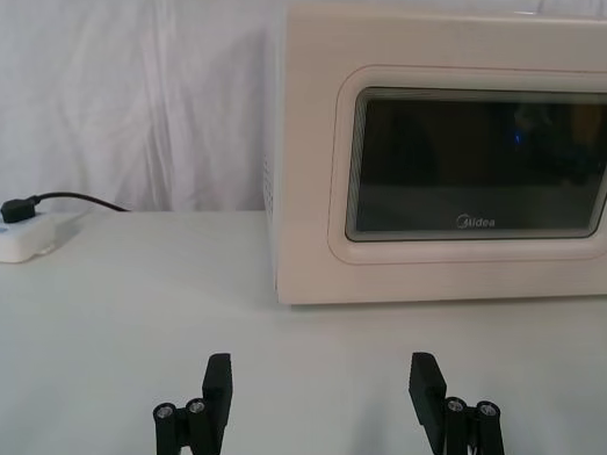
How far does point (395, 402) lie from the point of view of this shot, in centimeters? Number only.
31.2
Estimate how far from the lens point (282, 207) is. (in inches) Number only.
13.8
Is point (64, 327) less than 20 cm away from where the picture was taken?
No.
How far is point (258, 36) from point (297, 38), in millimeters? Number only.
341
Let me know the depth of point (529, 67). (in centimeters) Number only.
33.1
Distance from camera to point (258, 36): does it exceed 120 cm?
No.
